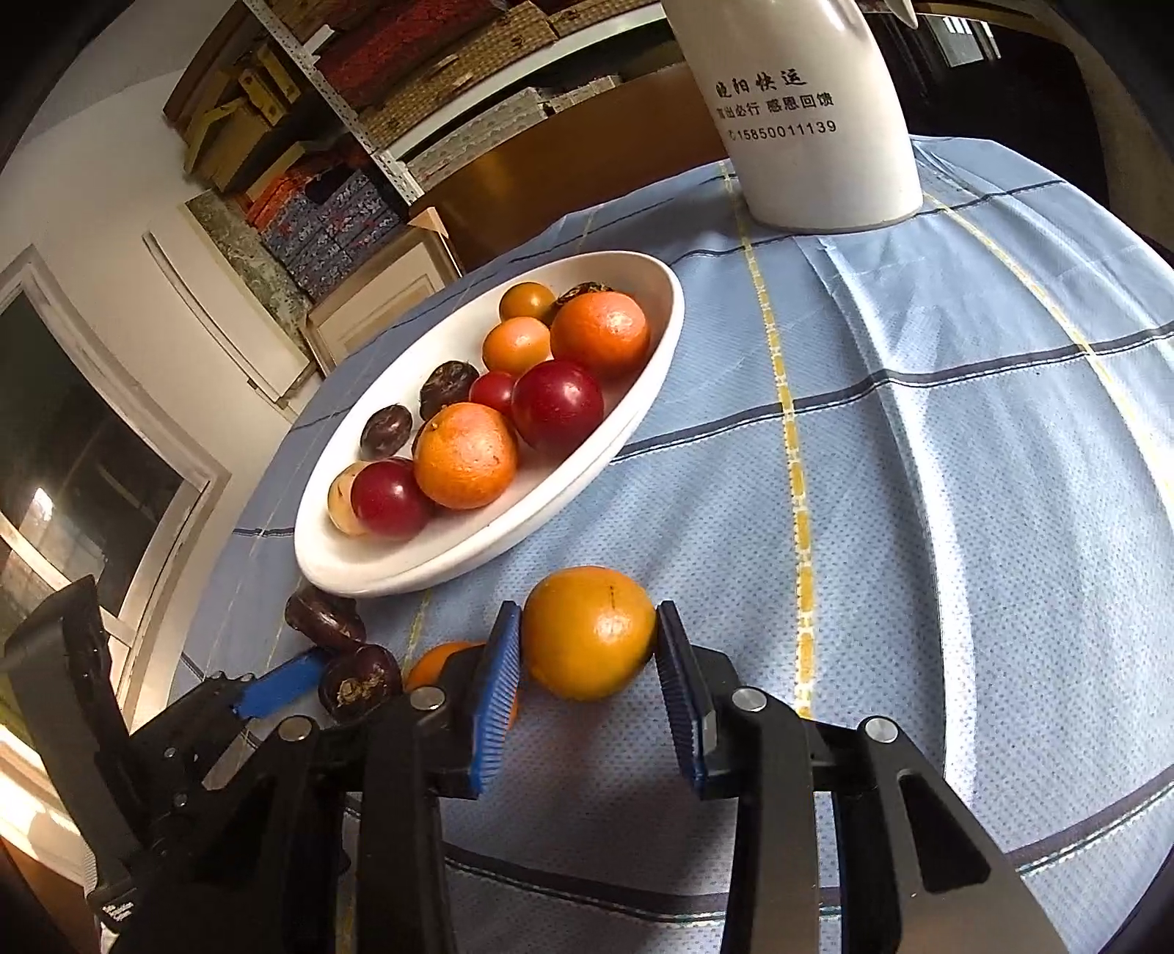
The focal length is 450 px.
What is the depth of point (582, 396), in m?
0.171
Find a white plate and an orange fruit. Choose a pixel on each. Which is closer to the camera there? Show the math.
White plate: pixel (323, 555), depth ~ 20.9 cm
Orange fruit: pixel (588, 621), depth ~ 10.6 cm
Compare the depths: 10.6 < 20.9
Answer: orange fruit
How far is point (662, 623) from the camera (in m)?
0.106
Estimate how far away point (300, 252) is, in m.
1.124
